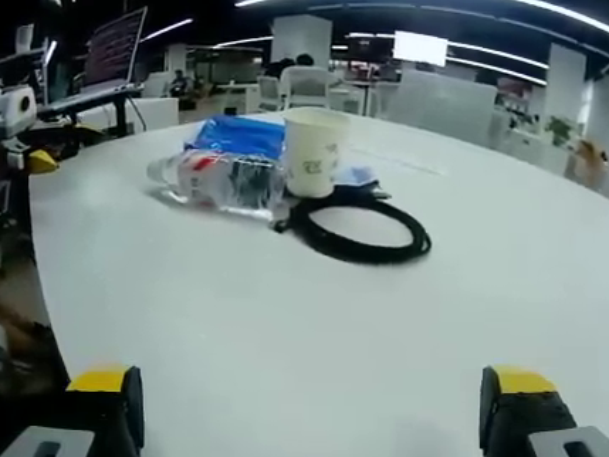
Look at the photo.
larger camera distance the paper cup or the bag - the bag
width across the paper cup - 0.061 m
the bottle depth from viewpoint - 0.304 m
